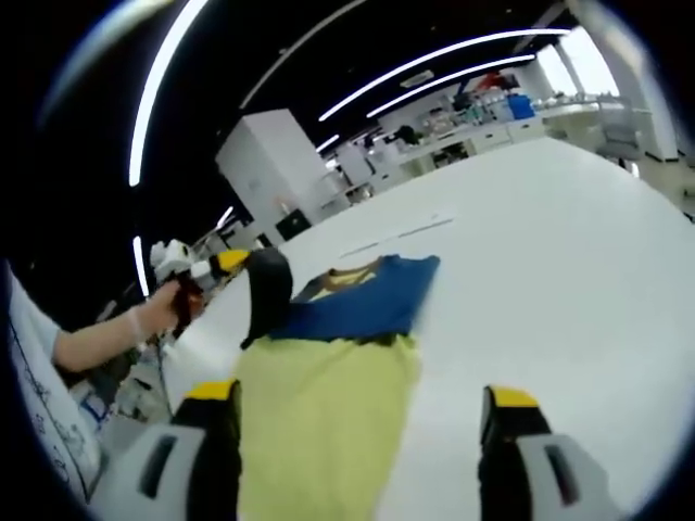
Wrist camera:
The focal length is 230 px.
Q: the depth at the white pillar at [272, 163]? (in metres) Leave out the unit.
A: 2.448
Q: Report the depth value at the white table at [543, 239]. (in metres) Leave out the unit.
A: 0.218
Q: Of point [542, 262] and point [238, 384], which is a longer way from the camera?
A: point [542, 262]
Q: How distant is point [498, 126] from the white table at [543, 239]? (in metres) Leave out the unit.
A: 2.048
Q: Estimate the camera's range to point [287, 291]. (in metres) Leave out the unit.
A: 0.389
